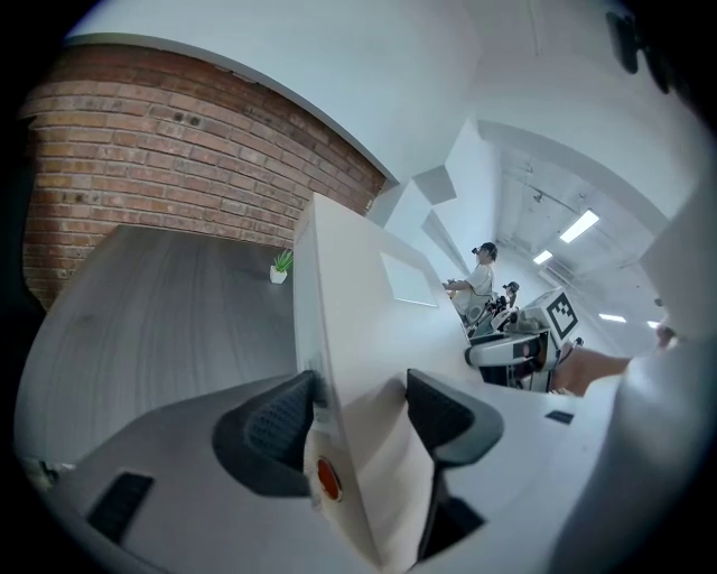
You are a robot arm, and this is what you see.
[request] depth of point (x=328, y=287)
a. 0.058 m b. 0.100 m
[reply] b.
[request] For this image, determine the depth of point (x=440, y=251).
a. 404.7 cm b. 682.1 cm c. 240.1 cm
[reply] c.
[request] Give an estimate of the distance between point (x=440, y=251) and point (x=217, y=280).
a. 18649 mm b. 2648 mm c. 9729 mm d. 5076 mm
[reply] b.
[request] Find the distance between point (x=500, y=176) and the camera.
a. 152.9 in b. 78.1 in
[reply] b.
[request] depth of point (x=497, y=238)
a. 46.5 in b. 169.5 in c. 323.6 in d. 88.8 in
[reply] b.
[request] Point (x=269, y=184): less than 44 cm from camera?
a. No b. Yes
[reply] a.
